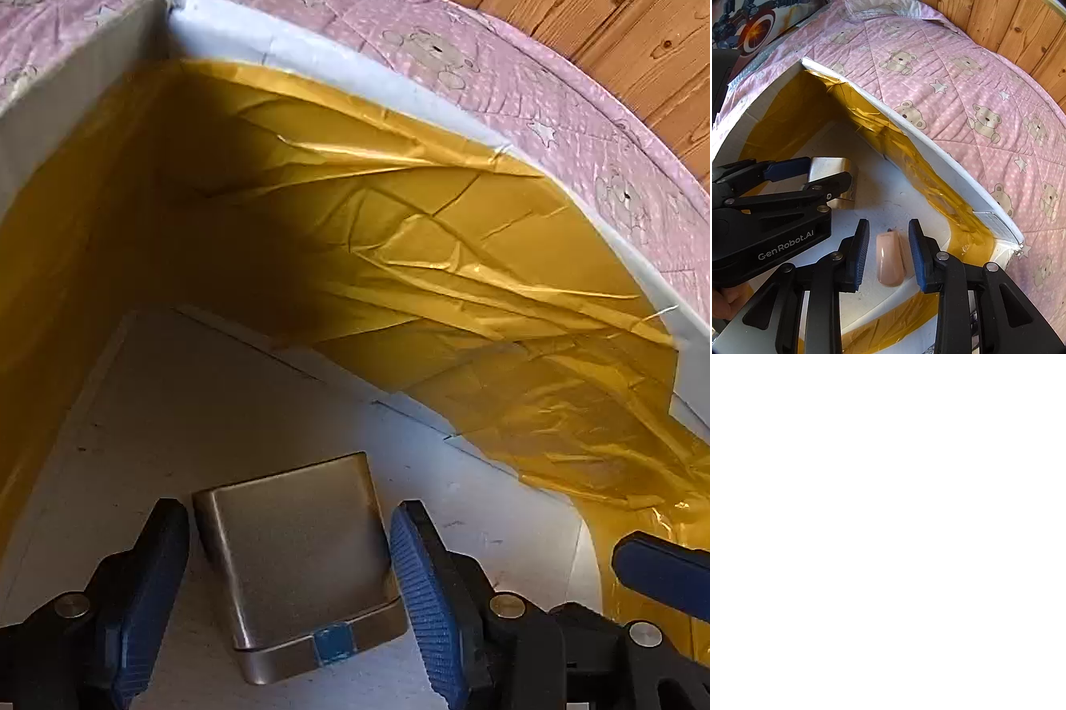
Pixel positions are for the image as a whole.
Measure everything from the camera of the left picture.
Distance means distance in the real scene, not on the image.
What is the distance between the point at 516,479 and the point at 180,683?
15.7 cm

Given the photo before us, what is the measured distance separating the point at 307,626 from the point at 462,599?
0.149 feet

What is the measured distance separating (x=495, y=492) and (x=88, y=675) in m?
0.173

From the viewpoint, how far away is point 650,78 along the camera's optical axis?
0.334 m

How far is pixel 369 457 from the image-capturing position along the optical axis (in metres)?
0.177

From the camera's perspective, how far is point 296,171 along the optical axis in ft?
0.290

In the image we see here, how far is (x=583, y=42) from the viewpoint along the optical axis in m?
0.336

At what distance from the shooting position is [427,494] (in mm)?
183

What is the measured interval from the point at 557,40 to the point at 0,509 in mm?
488

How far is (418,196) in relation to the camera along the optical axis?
0.087 meters

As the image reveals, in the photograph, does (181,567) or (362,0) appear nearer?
(181,567)

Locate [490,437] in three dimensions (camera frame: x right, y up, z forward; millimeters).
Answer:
(50, -29, 175)

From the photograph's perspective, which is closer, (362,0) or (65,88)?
(65,88)

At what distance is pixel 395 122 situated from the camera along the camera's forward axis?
73 millimetres

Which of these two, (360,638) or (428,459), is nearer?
(360,638)

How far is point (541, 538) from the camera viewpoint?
19.9 centimetres

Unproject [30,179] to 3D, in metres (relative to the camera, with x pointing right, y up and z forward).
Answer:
(-0.043, 0.025, 0.053)
